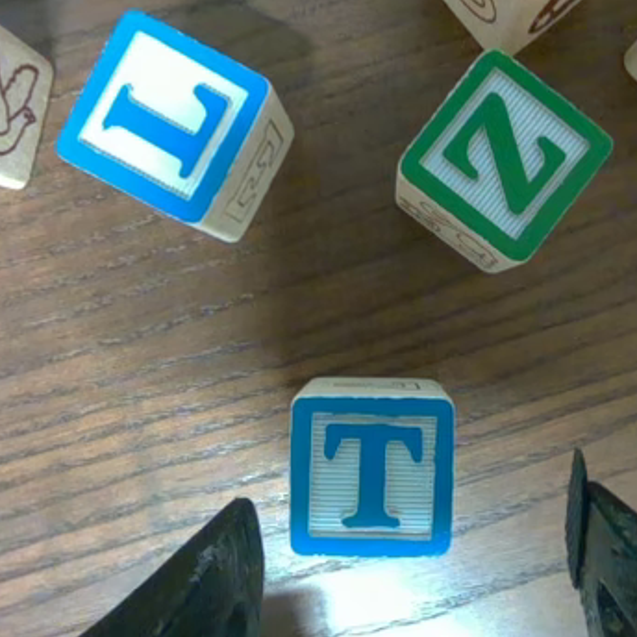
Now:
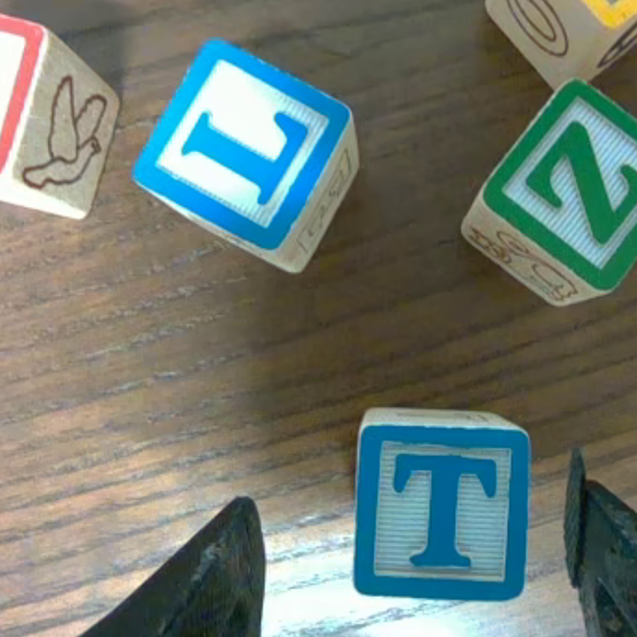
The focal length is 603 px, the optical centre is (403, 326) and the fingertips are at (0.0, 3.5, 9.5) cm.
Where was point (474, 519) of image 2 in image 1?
[402, 482]
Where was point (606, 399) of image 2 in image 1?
[536, 363]
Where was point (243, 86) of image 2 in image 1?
[162, 58]
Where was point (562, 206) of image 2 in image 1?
[478, 178]
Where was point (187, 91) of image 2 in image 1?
[107, 64]
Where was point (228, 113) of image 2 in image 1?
[149, 86]
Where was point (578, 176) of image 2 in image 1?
[495, 148]
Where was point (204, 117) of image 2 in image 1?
[125, 90]
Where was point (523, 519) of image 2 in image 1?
[449, 481]
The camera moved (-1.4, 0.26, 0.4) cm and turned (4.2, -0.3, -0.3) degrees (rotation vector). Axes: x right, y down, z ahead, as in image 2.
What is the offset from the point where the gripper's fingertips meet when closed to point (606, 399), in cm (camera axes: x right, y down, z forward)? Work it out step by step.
In image 1: (536, 363)
Lens distortion: small
Without the rotation = (536, 363) rotated by (-4.2, 0.3, 0.3) degrees = (540, 408)
Shift in x = 540 - 606 = -66 px
Pixels from centre = 540 - 403 = 137 px
Depth = (focal length × move right - pixels from centre × move ahead) / shift = (603 × (-1.4) - 137 × 0.4) / (-66) = (-844.2 - 54.8) / (-66) = -899 / (-66) = 13.6 cm
Right of the camera = (x - centre x) × depth / focal length = (606 - 403) × 13.6 / 603 = 4.6 cm
Down from the camera = (y - centre y) × depth / focal length = (399 - 326) × 13.6 / 603 = 1.6 cm
Offset = (right, down, depth) - fingertips = (4.6, 1.6, 13.6) - (0.0, 3.5, 9.5) = (4.6, -1.9, 4.1) cm
Between the fingers? no
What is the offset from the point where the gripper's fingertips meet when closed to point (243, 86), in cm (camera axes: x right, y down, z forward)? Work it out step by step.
In image 1: (162, 58)
Lens distortion: small
Without the rotation = (162, 58) rotated by (-4.2, 0.3, 0.3) degrees = (174, 109)
Shift in x = 174 - 243 = -69 px
Pixels from centre = 174 - 403 = -229 px
Depth = (focal length × move right - pixels from centre × move ahead) / shift = (603 × (-1.4) - (-229) × 0.4) / (-69) = (-844.2 - (-91.6)) / (-69) = -752.6 / (-69) = 10.9 cm
Right of the camera = (x - centre x) × depth / focal length = (243 - 403) × 10.9 / 603 = -2.9 cm
Down from the camera = (y - centre y) × depth / focal length = (86 - 326) × 10.9 / 603 = -4.3 cm
Offset = (right, down, depth) - fingertips = (-2.9, -4.3, 10.9) - (0.0, 3.5, 9.5) = (-2.9, -7.8, 1.4) cm
Between the fingers? no
